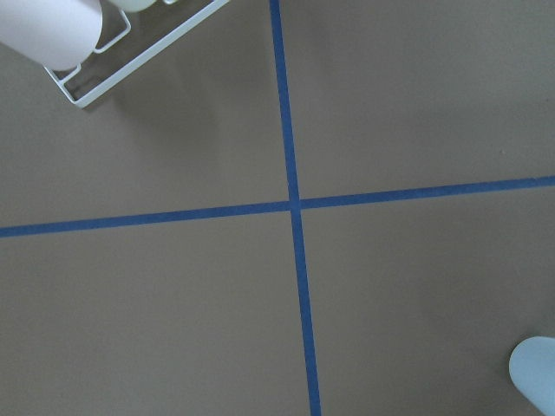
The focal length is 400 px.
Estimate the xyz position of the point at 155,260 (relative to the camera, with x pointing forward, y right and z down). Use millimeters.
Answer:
(391, -119, 49)

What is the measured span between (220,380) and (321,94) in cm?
29.3

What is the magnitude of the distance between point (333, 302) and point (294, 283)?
0.134 feet

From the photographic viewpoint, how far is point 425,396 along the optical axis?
37.6cm

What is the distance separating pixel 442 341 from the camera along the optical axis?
0.38 m

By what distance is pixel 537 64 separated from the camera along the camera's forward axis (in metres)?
0.40

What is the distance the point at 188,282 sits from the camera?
38.9 centimetres

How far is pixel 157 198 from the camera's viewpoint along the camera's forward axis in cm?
39.6

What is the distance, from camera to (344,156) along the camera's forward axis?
39.5cm

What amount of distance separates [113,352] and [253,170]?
0.22 m

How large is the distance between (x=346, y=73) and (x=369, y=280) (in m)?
0.20

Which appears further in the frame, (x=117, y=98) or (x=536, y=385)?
(x=117, y=98)

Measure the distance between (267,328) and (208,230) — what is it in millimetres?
110

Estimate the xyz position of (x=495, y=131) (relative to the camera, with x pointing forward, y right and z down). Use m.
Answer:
(0.394, 0.213, -0.077)

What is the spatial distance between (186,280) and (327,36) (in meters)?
0.28

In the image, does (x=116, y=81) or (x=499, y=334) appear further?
(x=116, y=81)

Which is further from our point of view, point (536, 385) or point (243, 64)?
point (243, 64)

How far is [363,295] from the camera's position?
0.38 meters

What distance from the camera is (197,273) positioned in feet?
1.28

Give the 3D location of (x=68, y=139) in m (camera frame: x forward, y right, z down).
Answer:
(0.402, -0.209, -0.070)

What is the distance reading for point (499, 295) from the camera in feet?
1.25
